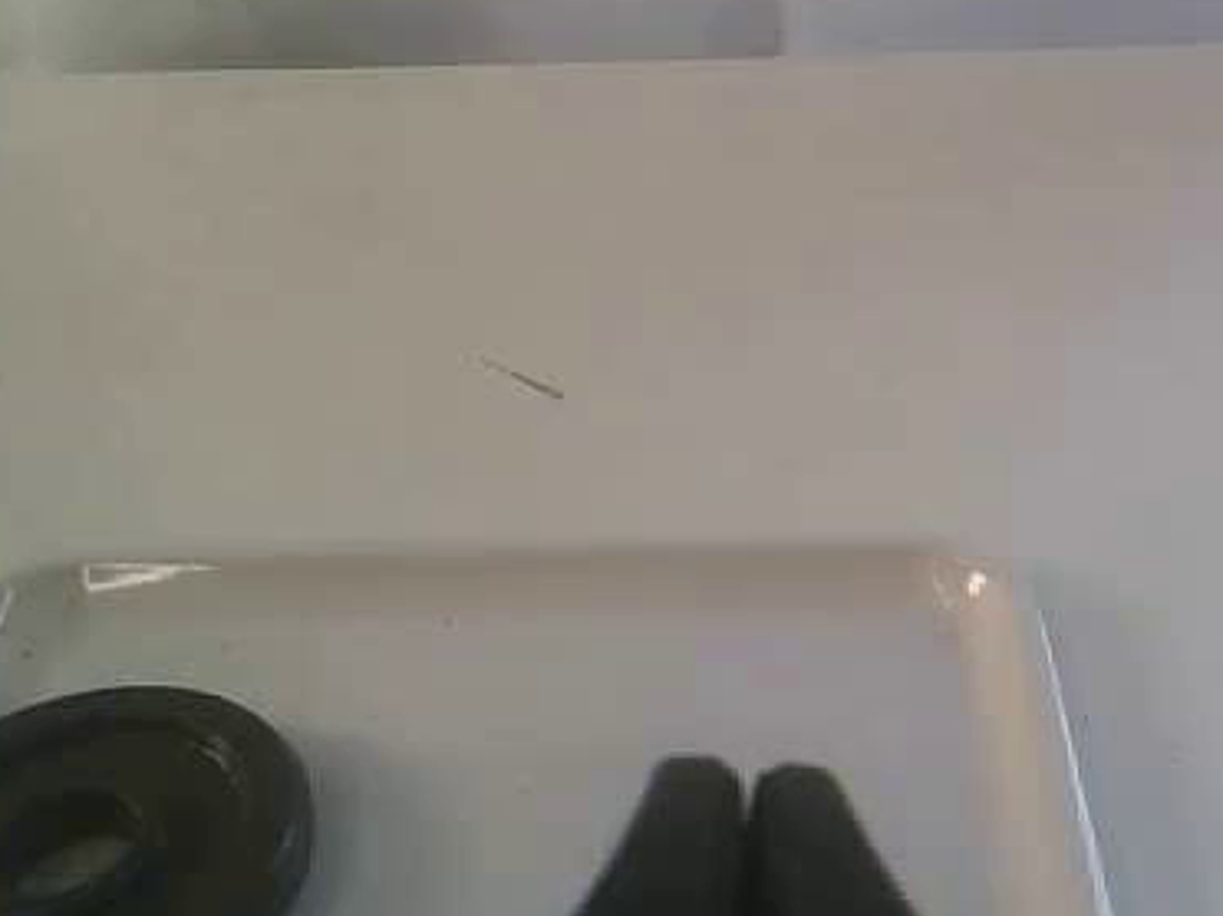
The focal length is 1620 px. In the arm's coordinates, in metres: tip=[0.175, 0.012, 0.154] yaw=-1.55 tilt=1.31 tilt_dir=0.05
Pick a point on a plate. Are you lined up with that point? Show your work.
Plate: pixel (57, 871)
Going straight down, the gripper lands: below the picture
Gap right in the picture ≈ -0.147 m
Gap up in the picture ≈ 0.135 m
Picture right, in the arm's axes = (cos(yaw), sin(yaw)) = (cos(-1.55), sin(-1.55)) = (0.021, -1.000)
Picture up, in the arm's axes = (-sin(yaw), cos(yaw)) = (1.000, 0.021)
Move = gap right · picture right + gap up · picture up = -0.147 · (0.021, -1.000) + 0.135 · (1.000, 0.021) = (0.132, 0.150) m
Target = tip + move = (0.175, 0.012) + (0.132, 0.150) = (0.307, 0.162) m
Distance to move = √(0.132² + 0.150²) = 0.200 m
Lined up (within 0.02 m)? 0.200 ≥ 0.02, so no
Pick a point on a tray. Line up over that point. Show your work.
Tray: pixel (1013, 706)
Going straight down, the gripper lands: below the picture
Gap right in the picture ≈ 0.047 m
Gap up in the picture ≈ 0.173 m
Picture right, in the arm's axes = (cos(yaw), sin(yaw)) = (cos(-1.55), sin(-1.55)) = (0.021, -1.000)
Picture up, in the arm's axes = (-sin(yaw), cos(yaw)) = (1.000, 0.021)
Move = gap right · picture right + gap up · picture up = 0.047 · (0.021, -1.000) + 0.173 · (1.000, 0.021) = (0.174, -0.043) m
Target = tip + move = (0.175, 0.012) + (0.174, -0.043) = (0.349, -0.031) m
Distance to move = √(0.174² + (-0.043)²) = 0.179 m
Already lined up (within 0.02 m)? 0.179 ≥ 0.02, so no
